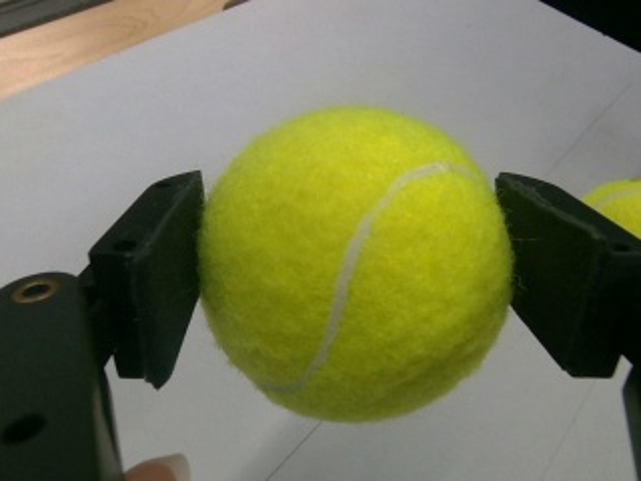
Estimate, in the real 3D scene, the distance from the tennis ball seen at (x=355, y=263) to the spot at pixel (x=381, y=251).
0.5 cm
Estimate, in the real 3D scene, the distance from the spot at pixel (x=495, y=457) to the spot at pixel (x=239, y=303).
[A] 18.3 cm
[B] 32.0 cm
A
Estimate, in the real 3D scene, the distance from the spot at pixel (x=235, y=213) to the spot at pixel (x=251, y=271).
1.3 cm
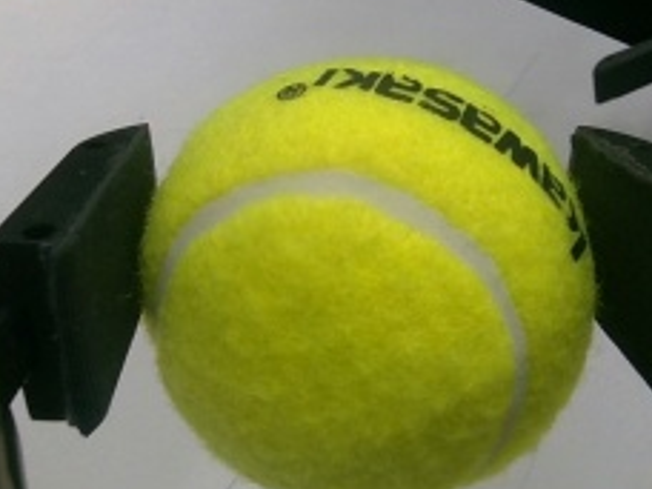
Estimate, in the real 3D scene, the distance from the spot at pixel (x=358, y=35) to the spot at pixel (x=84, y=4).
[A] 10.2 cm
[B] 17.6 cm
B
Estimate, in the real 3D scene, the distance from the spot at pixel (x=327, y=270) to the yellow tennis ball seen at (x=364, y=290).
0.5 cm
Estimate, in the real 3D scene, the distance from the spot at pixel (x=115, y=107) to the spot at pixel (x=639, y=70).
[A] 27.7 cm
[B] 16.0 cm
A
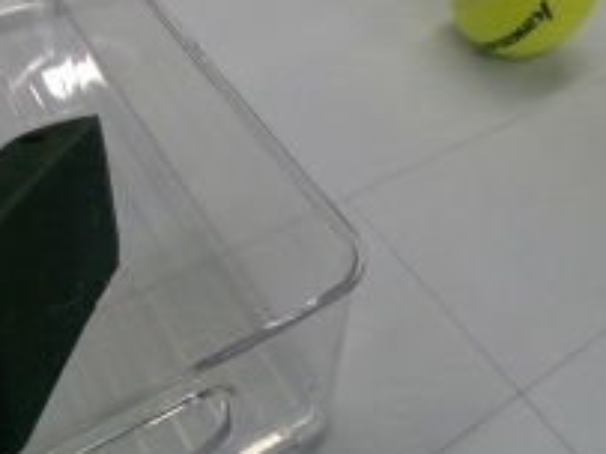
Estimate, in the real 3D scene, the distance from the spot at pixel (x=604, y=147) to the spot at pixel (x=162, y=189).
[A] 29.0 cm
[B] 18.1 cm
B
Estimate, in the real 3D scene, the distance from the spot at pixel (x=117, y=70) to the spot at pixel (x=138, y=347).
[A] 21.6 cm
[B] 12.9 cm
B
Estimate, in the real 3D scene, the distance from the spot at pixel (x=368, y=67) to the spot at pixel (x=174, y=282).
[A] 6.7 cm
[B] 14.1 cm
B
